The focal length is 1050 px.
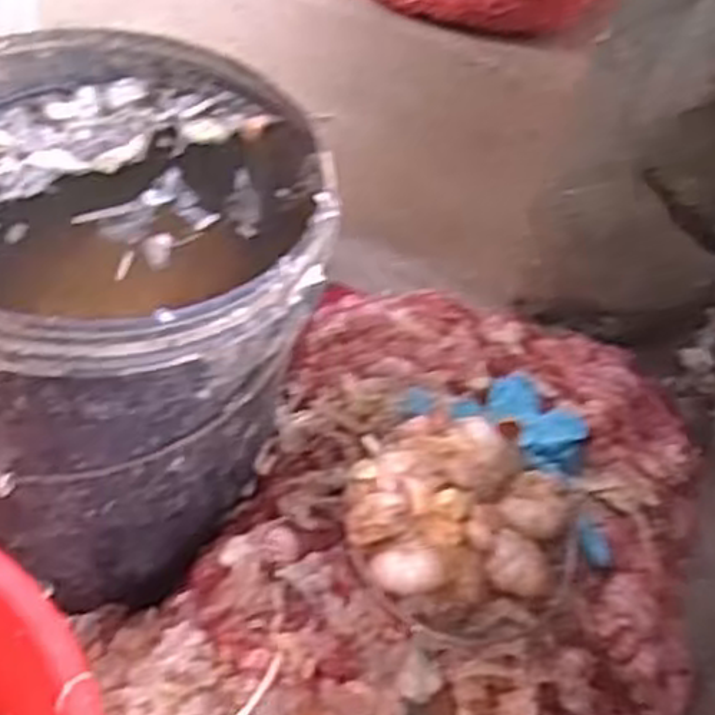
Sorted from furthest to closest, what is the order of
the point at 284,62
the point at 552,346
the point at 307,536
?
the point at 284,62, the point at 552,346, the point at 307,536

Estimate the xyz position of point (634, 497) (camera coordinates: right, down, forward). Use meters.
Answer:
(0.219, 0.111, 0.865)

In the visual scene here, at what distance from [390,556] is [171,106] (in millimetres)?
409

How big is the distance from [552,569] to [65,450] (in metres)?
0.353

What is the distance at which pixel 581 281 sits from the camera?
3.202 ft

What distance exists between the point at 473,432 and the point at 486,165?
68.4 centimetres

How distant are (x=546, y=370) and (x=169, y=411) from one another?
0.393 m

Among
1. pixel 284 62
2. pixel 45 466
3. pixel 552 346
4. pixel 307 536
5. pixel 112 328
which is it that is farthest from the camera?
pixel 284 62

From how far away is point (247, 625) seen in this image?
2.490 feet

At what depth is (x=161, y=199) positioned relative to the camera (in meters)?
0.776

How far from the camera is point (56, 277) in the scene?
769mm

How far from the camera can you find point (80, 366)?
64.6cm

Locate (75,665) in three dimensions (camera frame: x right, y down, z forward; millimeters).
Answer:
(-160, 174, 596)

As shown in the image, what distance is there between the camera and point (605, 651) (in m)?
0.799

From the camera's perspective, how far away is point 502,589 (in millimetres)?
761

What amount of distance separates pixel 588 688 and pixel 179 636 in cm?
29.4

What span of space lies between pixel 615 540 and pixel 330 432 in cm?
24.1

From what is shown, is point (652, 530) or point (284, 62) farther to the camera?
point (284, 62)

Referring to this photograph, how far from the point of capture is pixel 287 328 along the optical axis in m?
0.723

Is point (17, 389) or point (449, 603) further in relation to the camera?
point (449, 603)

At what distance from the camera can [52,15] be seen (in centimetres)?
136.1

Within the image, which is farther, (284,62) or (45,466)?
(284,62)

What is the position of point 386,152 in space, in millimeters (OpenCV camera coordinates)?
(38, -268, 1363)
